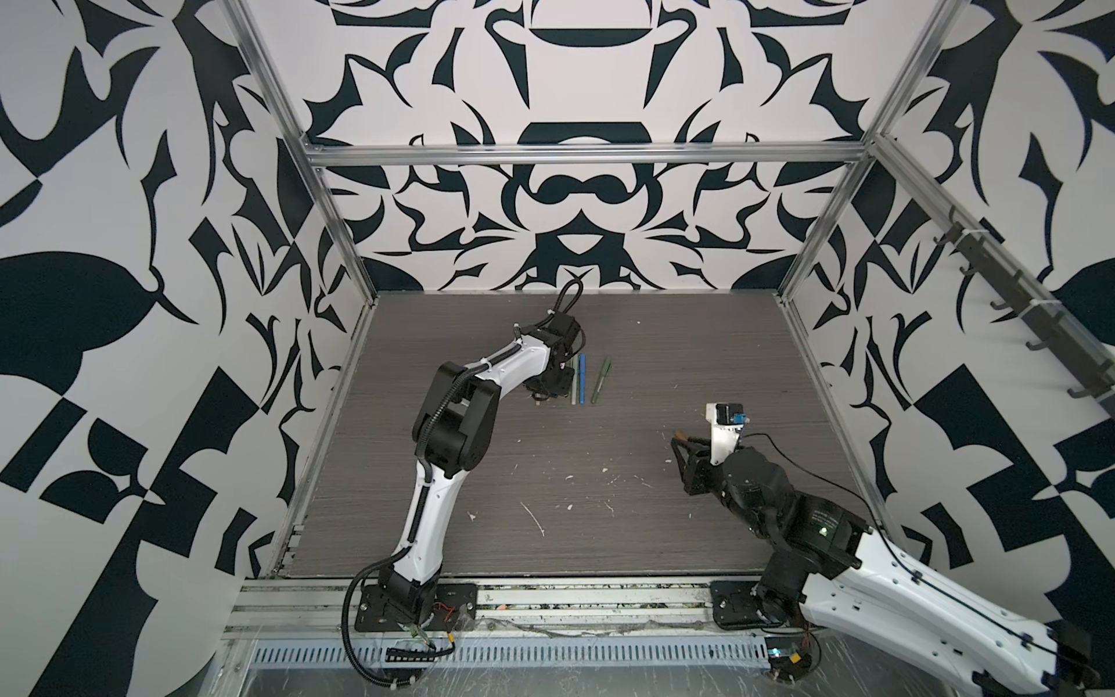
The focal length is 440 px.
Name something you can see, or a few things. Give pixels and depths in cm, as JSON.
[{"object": "blue pen", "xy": [582, 360], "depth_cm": 109.0}, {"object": "dark green pen", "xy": [604, 372], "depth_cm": 106.7}]
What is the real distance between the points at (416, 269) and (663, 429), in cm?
79.6
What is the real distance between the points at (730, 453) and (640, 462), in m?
0.366
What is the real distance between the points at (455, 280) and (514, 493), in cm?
64.0
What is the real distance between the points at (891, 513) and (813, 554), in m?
0.547
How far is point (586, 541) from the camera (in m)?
0.821
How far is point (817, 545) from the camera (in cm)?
51.3
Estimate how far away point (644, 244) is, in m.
1.182
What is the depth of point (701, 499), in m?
0.873
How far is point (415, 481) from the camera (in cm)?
61.3
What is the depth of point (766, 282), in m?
1.282
